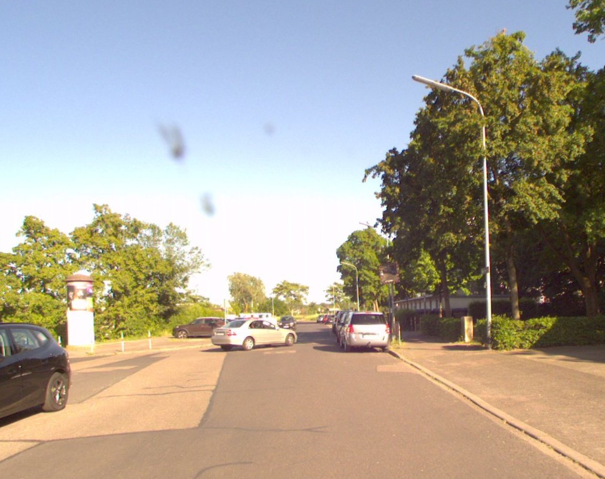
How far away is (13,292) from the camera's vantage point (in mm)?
33145

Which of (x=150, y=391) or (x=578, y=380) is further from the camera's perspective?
(x=150, y=391)

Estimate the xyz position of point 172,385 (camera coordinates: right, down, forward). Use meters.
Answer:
(-2.74, 3.07, 10.70)

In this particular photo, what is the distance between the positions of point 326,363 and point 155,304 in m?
29.4

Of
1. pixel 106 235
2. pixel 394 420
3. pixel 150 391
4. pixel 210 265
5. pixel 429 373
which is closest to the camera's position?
pixel 394 420

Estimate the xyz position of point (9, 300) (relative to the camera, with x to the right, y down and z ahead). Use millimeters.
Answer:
(-18774, 4054, 34167)

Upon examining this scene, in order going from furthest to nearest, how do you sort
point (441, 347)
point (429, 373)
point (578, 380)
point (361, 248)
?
point (361, 248)
point (441, 347)
point (429, 373)
point (578, 380)

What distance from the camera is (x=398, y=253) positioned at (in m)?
26.8

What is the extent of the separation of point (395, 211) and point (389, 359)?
7.47 m

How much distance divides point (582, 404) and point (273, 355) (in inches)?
432

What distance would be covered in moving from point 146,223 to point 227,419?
41.6 meters

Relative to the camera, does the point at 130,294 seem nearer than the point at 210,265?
Yes

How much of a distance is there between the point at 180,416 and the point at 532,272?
52.8 m

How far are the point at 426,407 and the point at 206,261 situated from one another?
41719 mm

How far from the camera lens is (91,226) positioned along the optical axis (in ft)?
125

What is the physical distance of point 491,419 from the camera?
238 inches

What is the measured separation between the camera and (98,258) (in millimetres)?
38361

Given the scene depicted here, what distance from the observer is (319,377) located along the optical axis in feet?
34.9

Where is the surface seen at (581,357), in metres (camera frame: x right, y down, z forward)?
(6.67, 2.74, 11.30)

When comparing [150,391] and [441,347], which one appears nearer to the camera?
[150,391]

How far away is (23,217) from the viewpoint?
36.8m

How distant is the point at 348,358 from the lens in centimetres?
1482

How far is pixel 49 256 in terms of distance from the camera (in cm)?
3619
